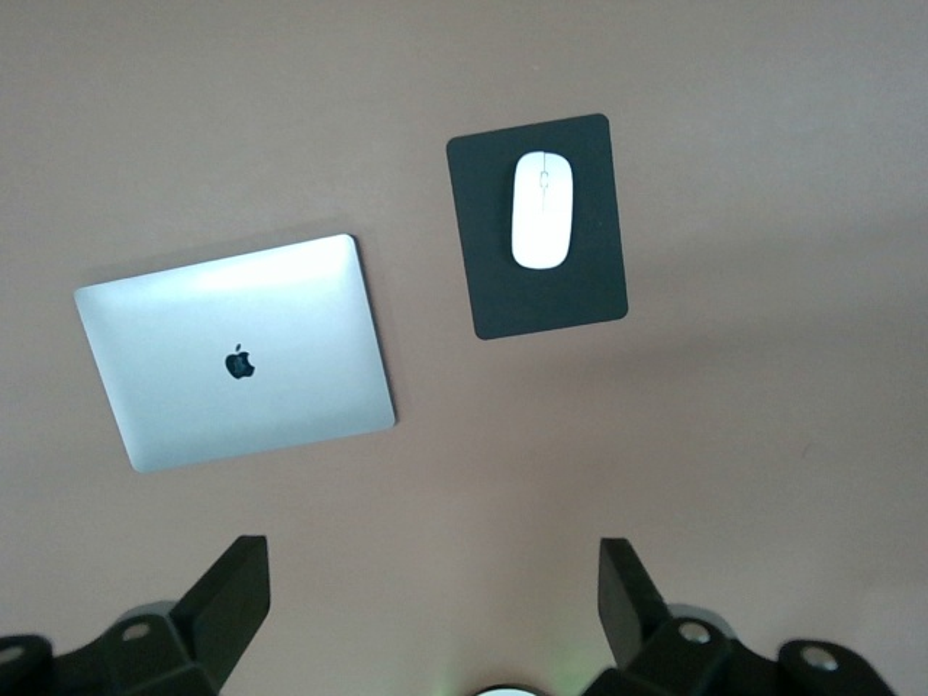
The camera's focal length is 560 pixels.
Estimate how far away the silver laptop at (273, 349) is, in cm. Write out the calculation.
True size ≈ 30.4 cm
Edge pixels: (105, 384), (373, 329)
Size in pixels = √((373 - 105)² + (384 - 329)²) = 274 px
Distance from the camera = focal length × true size / size in pixels = 560 × 30.4 / 274 = 62.1 cm
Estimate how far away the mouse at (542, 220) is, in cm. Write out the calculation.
True size ≈ 11.4 cm
Edge pixels: (542, 151), (542, 268)
Size in pixels = 268 - 151 = 117 px
Distance from the camera = focal length × true size / size in pixels = 560 × 11.4 / 117 = 54.6 cm
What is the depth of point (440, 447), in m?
0.633
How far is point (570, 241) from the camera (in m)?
0.585
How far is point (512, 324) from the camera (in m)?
0.603
